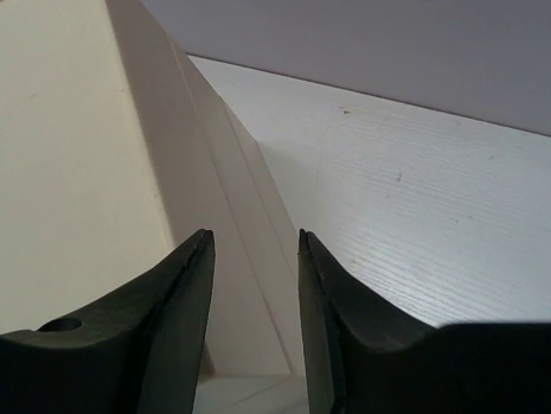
<question>Estimate how far the point at (135, 255) lies from the point at (215, 68) in the physical scene. Reply in plain English.</question>
<answer>That's roughly 37.6 centimetres.</answer>
<question>So how far is the point at (321, 320) from the point at (511, 196)? Reply in plain English.</question>
<answer>Roughly 31.5 centimetres in a straight line.</answer>
<question>If I'm looking through this camera, how far away is the point at (409, 406)? Reply in plain English.</question>
<answer>I'd estimate 4.4 centimetres.</answer>
<question>From where this photo was taken, how far away is the point at (36, 179)? Reply in plain English.</question>
<answer>I'd say 17.6 centimetres.</answer>
